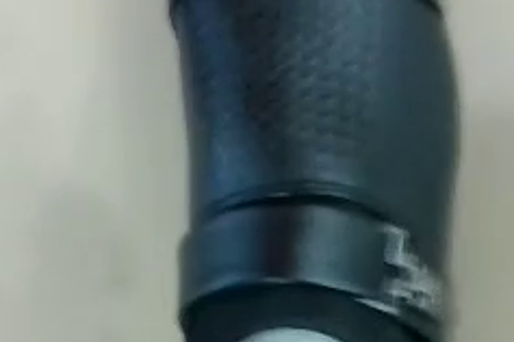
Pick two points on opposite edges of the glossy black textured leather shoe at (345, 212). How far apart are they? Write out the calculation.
Physical size: about 7.8 cm
Edges: (192, 217), (448, 209)
Size in pixels = sqrt((448 - 192)^2 + (217 - 209)^2) = 256 px
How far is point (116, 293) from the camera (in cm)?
31.7
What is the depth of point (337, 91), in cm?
21.7
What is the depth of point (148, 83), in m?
0.287
